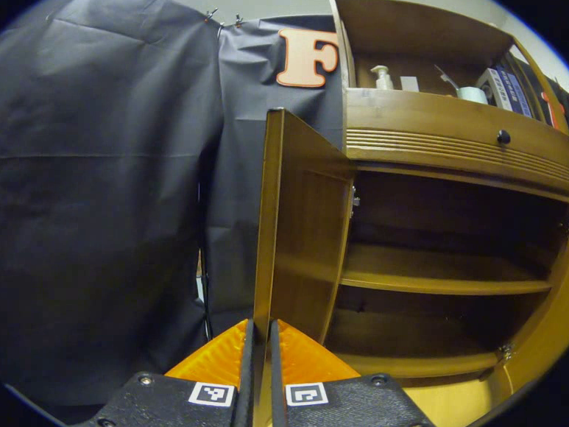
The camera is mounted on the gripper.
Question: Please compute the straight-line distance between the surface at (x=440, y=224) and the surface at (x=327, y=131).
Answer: Best guess: 0.46 meters.

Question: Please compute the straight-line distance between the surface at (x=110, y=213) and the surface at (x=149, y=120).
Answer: Best guess: 0.24 meters.

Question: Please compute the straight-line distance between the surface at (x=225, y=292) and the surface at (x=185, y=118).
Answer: Best guess: 0.61 meters.

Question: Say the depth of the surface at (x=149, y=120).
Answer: Close to 0.41 meters.

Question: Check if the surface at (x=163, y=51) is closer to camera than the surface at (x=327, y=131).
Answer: yes

